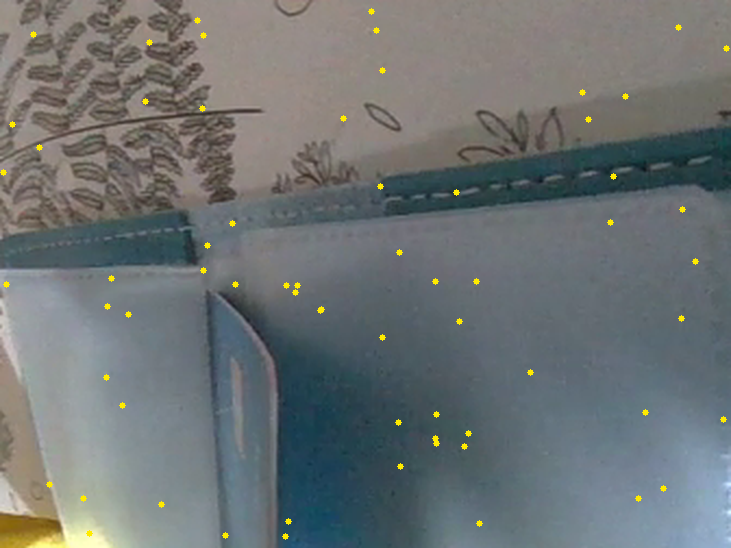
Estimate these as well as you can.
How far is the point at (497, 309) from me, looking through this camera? 8.6 cm.
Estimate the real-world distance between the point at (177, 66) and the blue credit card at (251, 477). 6.0 cm.
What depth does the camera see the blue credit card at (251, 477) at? 11.9 cm.
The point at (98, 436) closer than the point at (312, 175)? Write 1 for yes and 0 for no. 0
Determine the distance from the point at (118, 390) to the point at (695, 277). 9.6 cm.
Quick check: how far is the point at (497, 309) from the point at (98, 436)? 8.6 cm.
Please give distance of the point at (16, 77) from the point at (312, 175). 8.4 cm.
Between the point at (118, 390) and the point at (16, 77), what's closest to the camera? The point at (118, 390).
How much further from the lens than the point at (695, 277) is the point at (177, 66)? 5.0 cm.
